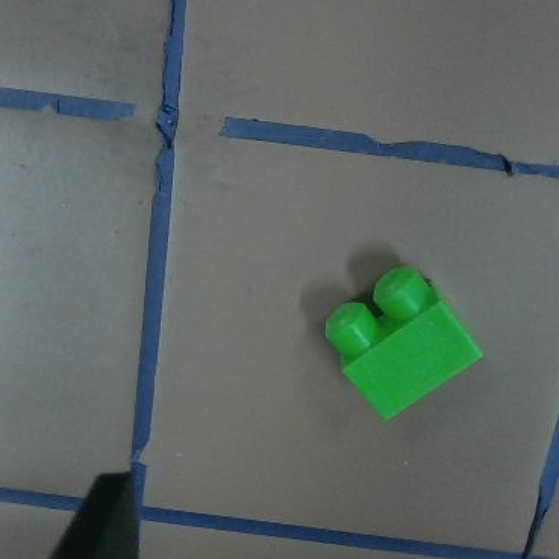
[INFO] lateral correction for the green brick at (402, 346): right
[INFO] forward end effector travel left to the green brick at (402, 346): 7.6 in
